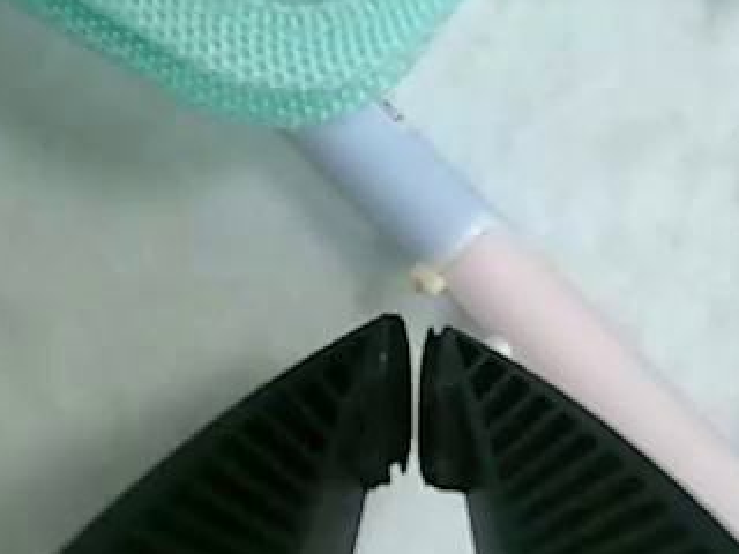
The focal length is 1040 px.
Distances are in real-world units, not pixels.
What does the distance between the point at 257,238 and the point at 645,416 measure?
5.8cm

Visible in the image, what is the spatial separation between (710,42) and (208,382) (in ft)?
0.28

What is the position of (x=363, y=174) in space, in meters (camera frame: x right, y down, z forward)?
(-0.001, -0.014, 0.138)

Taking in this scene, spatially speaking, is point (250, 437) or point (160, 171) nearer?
point (250, 437)

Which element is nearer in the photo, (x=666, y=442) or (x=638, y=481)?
(x=638, y=481)

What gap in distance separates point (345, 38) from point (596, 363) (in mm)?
56

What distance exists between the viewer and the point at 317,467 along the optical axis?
0.11m

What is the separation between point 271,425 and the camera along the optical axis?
11.3cm

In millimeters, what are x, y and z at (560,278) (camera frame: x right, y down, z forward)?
(26, 0, 142)

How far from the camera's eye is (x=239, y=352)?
0.14 metres

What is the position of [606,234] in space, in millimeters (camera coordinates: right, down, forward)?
(33, -6, 144)

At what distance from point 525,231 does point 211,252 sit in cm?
4.3

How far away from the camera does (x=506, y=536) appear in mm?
96

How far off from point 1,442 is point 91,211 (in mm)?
32

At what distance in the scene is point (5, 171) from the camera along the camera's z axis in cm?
14.3

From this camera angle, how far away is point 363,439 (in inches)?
4.71

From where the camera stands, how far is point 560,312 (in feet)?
0.46

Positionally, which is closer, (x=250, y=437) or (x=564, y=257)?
(x=250, y=437)

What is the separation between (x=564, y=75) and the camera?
0.478 feet

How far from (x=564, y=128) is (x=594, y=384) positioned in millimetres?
36

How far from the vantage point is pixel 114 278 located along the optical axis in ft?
0.47
